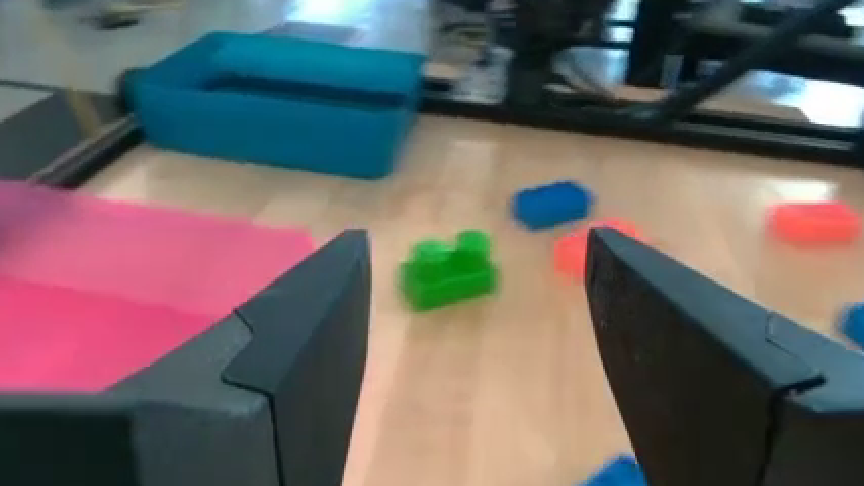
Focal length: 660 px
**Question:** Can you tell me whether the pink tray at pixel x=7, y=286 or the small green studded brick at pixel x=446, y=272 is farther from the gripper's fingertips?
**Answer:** the pink tray

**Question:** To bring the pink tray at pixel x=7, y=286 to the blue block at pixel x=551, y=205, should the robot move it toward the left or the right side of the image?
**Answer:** right

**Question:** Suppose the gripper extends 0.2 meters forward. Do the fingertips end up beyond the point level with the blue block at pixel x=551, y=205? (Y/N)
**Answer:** N

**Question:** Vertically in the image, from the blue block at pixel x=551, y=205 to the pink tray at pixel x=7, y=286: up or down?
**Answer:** down

